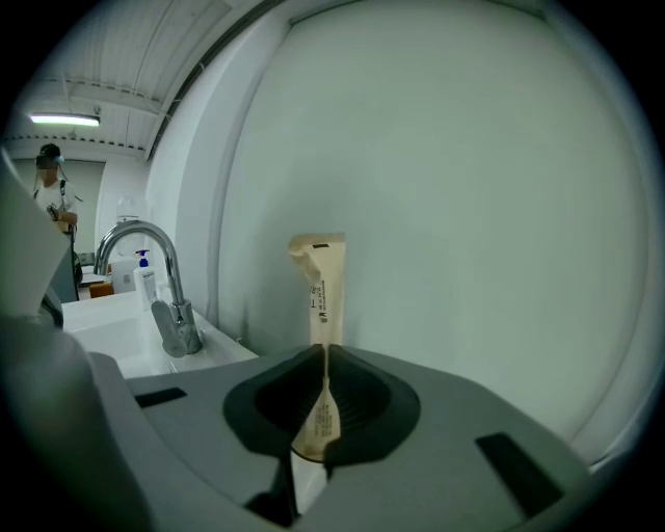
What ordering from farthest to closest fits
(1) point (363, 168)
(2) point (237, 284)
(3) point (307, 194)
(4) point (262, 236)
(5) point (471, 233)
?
1. (2) point (237, 284)
2. (4) point (262, 236)
3. (3) point (307, 194)
4. (1) point (363, 168)
5. (5) point (471, 233)

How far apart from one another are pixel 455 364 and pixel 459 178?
13.33 inches

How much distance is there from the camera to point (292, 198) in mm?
347

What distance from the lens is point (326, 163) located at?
305 millimetres

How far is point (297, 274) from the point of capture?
1.152ft

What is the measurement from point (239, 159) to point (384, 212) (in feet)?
1.718

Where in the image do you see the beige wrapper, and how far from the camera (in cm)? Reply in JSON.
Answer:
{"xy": [320, 302], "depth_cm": 11.1}

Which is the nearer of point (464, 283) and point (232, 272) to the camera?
point (464, 283)

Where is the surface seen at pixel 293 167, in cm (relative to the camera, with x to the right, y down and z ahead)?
(-9.1, -24.4, 34.1)

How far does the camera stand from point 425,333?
0.247m

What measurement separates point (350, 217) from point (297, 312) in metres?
0.242

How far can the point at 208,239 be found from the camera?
0.467 metres

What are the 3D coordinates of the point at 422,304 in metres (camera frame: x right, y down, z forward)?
(0.160, 0.066, 0.248)

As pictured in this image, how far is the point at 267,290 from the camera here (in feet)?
1.293

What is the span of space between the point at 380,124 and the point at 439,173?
0.159 m

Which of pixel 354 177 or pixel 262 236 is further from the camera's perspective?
pixel 262 236

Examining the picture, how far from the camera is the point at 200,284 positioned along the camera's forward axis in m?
0.462

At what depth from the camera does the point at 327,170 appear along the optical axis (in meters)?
0.305
